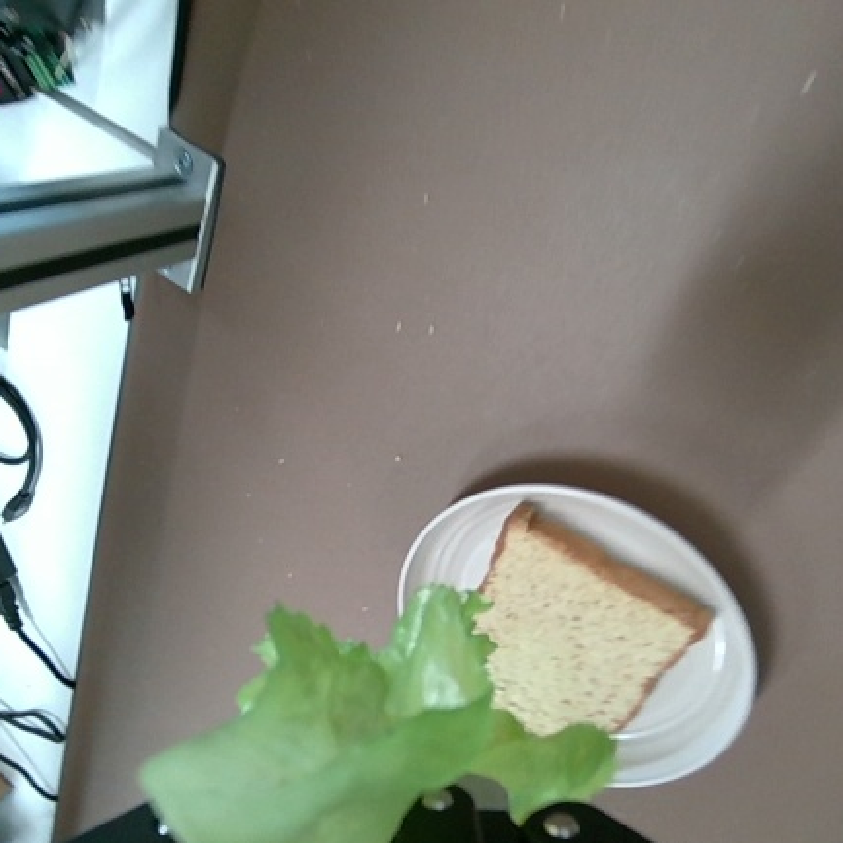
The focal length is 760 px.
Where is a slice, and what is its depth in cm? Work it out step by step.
Location: (585, 627)
Edge pixels: (482, 588), (653, 689)
Size in the image = sqrt((653 - 482)**2 + (689 - 588)**2) = 199 px
Physical size ~ 10.5 cm
Depth = focal length * physical size / size in the image = 760 * 10.5 / 199 = 40.1 cm
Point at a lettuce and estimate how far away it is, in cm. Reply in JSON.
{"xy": [294, 793], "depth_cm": 11.4}
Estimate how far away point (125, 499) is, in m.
0.557
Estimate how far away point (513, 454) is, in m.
0.401
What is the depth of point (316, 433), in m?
0.452
